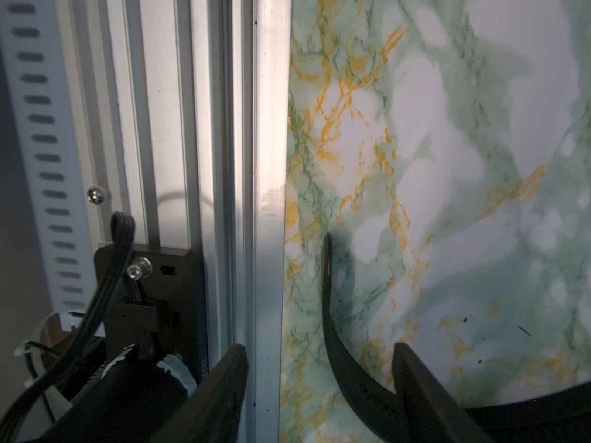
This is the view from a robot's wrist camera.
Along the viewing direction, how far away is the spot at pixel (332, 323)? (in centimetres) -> It's roughly 16.1cm from the lens.
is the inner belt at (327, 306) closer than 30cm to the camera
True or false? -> True.
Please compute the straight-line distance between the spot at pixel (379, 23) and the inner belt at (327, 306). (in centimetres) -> Straight line: 14.4cm.
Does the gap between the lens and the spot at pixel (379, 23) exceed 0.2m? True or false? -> False.
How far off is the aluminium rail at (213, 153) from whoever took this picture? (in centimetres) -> Maybe 14.4cm.
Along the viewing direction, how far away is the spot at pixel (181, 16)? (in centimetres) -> It's roughly 13.1cm from the lens.
